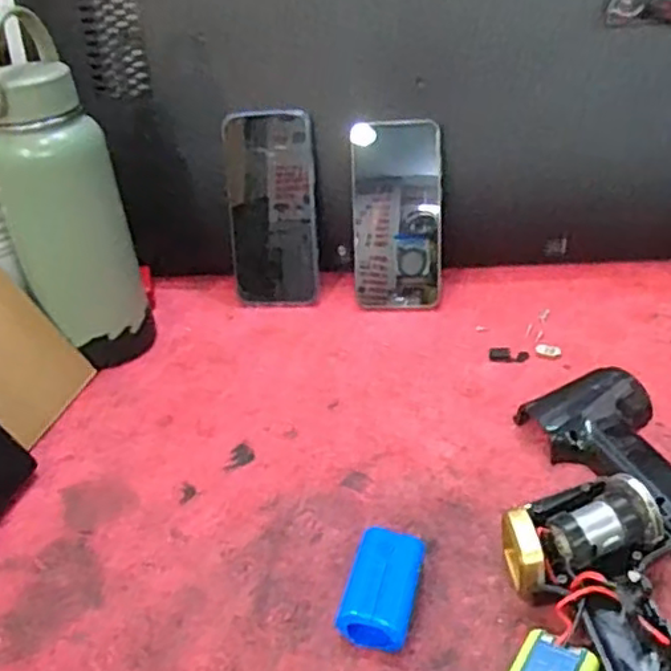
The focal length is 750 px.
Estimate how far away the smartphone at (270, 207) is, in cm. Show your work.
Edge pixels: (267, 110), (277, 305)
True size across the view ≈ 17.6 cm
Size in pixels = √((277 - 267)² + (305 - 110)²) = 195 px
Depth = focal length × true size / size in pixels = 750 × 17.6 / 195 = 67.7 cm
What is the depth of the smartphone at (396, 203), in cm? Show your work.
Edge pixels: (396, 120), (401, 309)
True size across the view ≈ 16.6 cm
Size in pixels = √((401 - 396)² + (309 - 120)²) = 189 px
Depth = focal length × true size / size in pixels = 750 × 16.6 / 189 = 65.9 cm
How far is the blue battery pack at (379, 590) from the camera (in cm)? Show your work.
Edge pixels: (395, 531), (366, 649)
True size across the view ≈ 6.6 cm
Size in pixels = √((395 - 366)² + (649 - 531)²) = 122 px
Depth = focal length × true size / size in pixels = 750 × 6.6 / 122 = 40.6 cm
